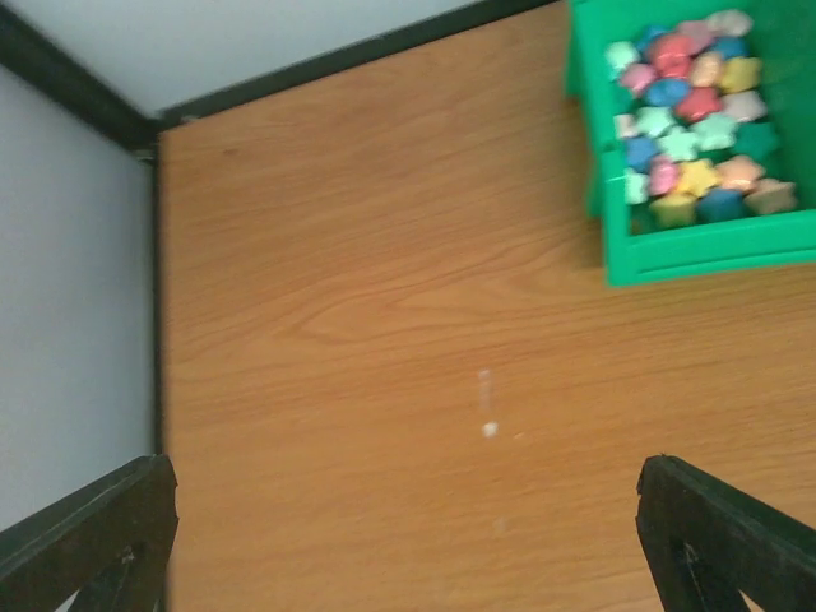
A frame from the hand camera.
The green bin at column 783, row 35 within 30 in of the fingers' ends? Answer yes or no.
Yes.
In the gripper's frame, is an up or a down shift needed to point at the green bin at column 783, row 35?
Up.
